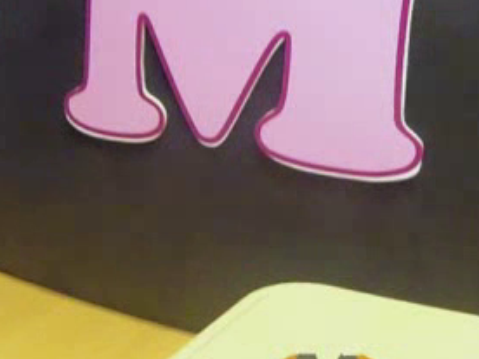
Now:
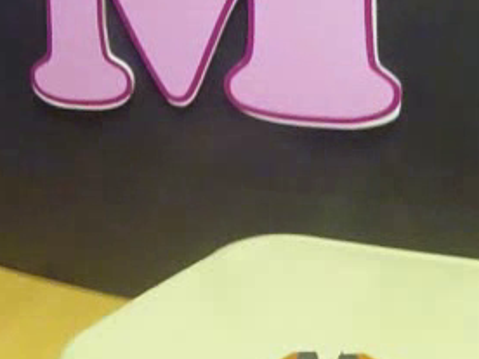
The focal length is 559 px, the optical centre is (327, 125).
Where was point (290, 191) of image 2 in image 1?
[308, 234]
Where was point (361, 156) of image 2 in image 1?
[379, 207]
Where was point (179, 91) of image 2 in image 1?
[210, 132]
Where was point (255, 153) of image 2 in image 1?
[278, 196]
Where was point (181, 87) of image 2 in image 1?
[212, 129]
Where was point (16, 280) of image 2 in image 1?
[26, 291]
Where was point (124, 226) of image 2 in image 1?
[141, 251]
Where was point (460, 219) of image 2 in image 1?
[465, 269]
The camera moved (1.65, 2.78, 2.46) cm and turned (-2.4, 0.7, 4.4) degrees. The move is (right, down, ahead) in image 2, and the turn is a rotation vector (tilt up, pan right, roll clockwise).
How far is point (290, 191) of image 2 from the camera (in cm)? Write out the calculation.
Same point in image 1: (308, 234)
Lens distortion: too large to triangulate
Estimated depth: about 50.9 cm
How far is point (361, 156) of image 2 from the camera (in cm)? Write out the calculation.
Same point in image 1: (379, 207)
Lens distortion: too large to triangulate
Estimated depth: about 48.1 cm
